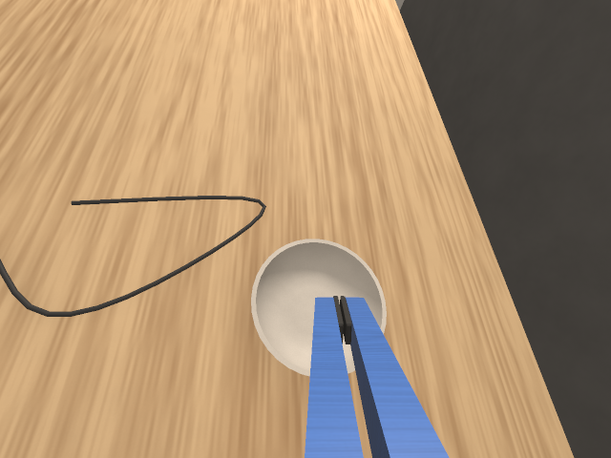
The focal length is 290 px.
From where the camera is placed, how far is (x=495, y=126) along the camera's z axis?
48.5cm

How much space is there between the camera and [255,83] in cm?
33.4

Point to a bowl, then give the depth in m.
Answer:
(297, 291), 0.218 m

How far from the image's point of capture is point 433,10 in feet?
2.241

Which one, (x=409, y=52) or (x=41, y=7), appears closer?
(x=41, y=7)

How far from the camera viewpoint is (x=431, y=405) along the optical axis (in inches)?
8.01

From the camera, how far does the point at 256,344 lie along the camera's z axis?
19.8 centimetres

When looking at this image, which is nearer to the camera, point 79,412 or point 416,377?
point 79,412

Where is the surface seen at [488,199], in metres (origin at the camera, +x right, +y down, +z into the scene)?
(0.303, -0.048, 0.486)

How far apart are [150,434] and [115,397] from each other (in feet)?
0.096

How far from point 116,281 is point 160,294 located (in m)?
0.030

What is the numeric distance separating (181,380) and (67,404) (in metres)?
0.059

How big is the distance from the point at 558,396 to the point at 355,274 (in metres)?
0.348

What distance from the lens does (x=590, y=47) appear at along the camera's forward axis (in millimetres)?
355

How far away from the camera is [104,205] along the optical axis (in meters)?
0.222

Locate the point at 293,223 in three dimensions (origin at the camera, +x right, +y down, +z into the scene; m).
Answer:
(-0.010, -0.005, 0.252)

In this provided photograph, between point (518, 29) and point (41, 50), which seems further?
point (518, 29)

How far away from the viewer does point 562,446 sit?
20.9cm
